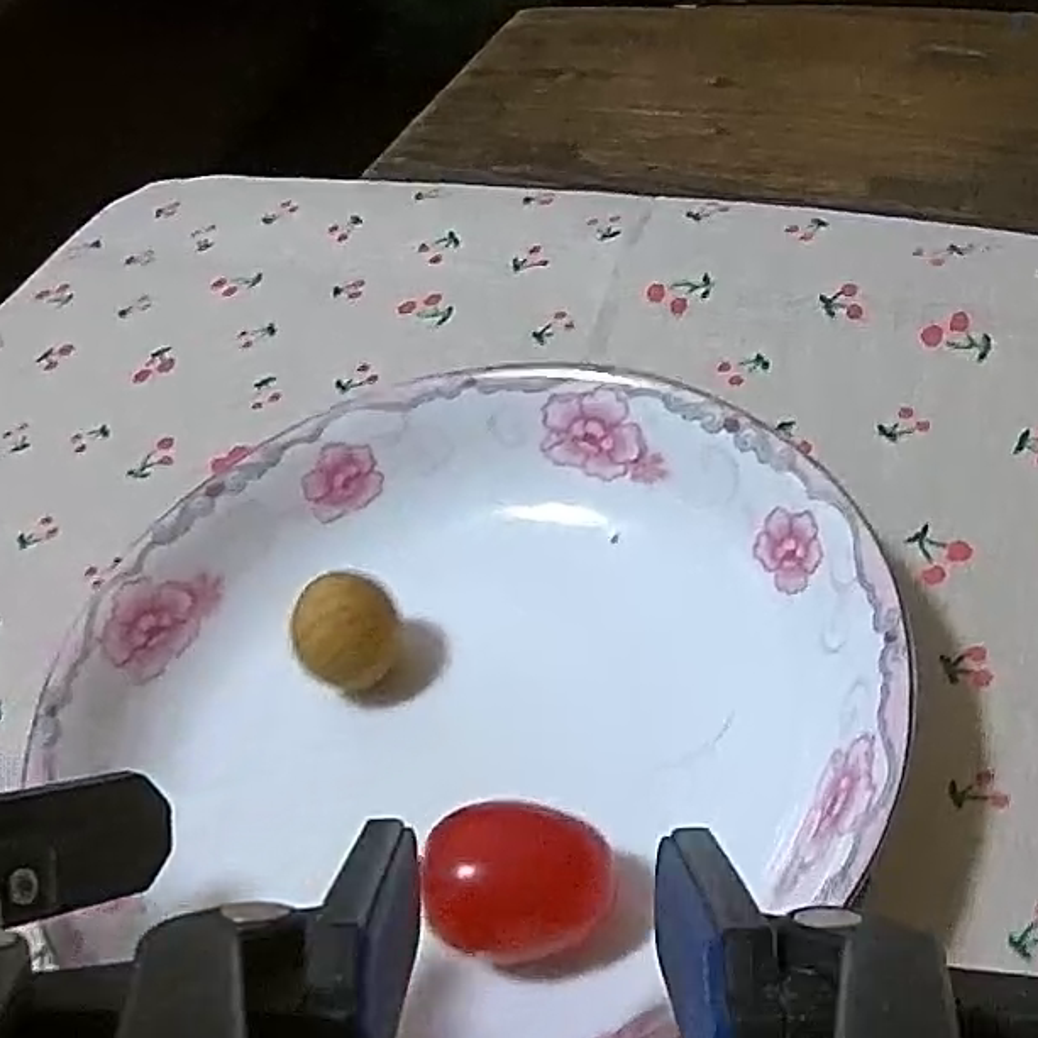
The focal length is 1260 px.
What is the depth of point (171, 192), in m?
0.482
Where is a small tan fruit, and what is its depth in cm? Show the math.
Pixel: (346, 618)
Edges: (295, 605), (397, 655)
Span in pixels = √((397 - 295)² + (655 - 605)²) = 114 px
Actual span ≈ 2.5 cm
Distance = focal length × actual span / span in pixels = 1260 × 2.5 / 114 = 27.6 cm
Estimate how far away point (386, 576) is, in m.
0.304
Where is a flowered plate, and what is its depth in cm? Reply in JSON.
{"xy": [656, 627], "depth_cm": 27.7}
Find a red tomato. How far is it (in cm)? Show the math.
Pixel: (515, 879)
Edges: (518, 801), (518, 962)
Span in pixels = 962 - 801 = 161 px
Actual span ≈ 3.0 cm
Distance = focal length × actual span / span in pixels = 1260 × 3.0 / 161 = 23.5 cm
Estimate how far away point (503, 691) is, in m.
0.277
